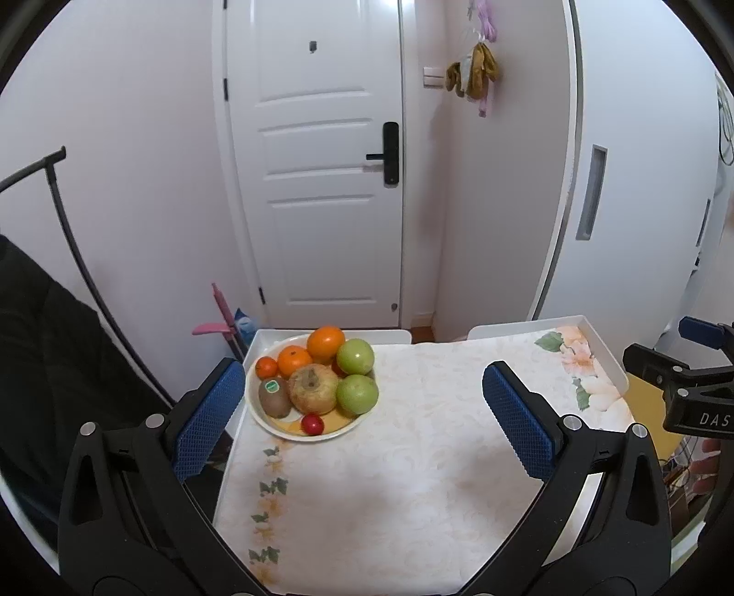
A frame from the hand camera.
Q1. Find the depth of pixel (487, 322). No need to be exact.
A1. Around 80 centimetres.

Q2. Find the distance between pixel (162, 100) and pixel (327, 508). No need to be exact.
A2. Around 111 centimetres.

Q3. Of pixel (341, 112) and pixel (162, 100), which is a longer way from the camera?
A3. Pixel (341, 112).

